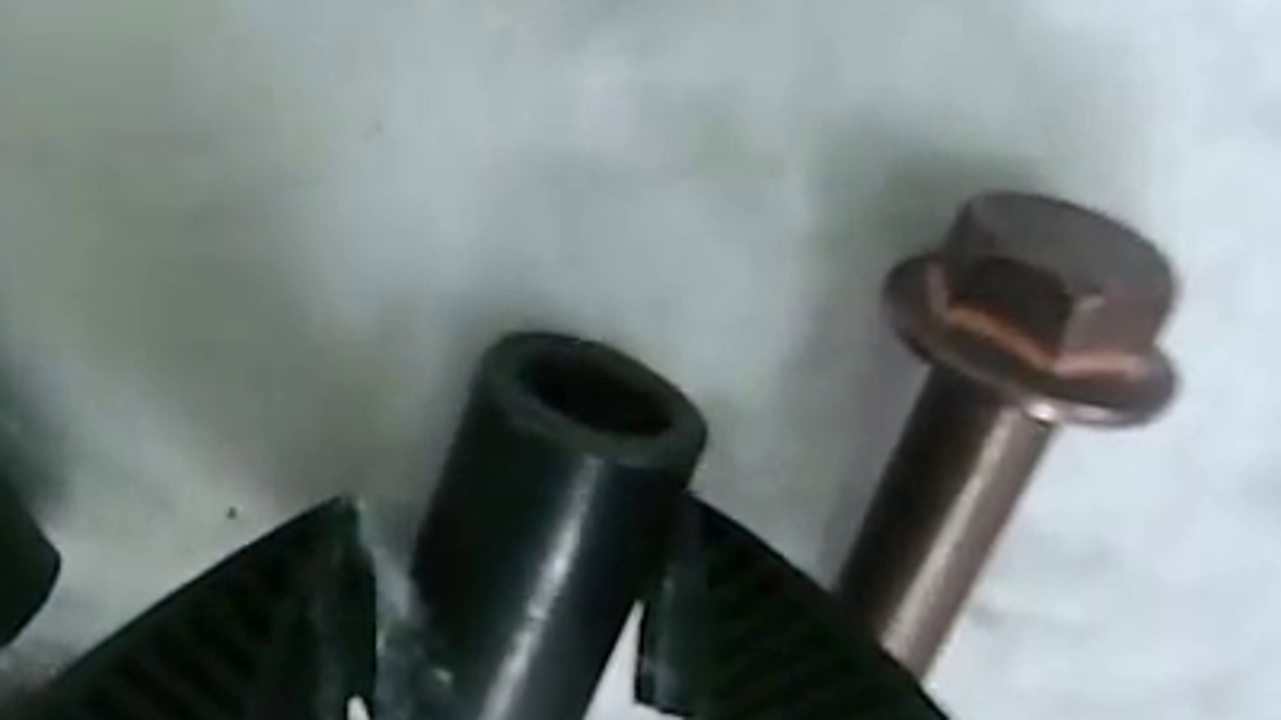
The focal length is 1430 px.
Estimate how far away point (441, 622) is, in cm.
12.0
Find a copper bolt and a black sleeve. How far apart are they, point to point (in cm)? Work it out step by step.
Copper bolt: at (1002, 377), depth ~ 11.1 cm
Black sleeve: at (549, 533), depth ~ 11.6 cm
Gap across the image ~ 3.7 cm
Depth gap = 11.6 - 11.1 = 0.5 cm
Straight-line distance = sqrt(gap across the image**2 + depth gap**2) = sqrt(3.7**2 + 0.5**2) = 3.7 cm
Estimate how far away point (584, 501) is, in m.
0.12
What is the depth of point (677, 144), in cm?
11.5
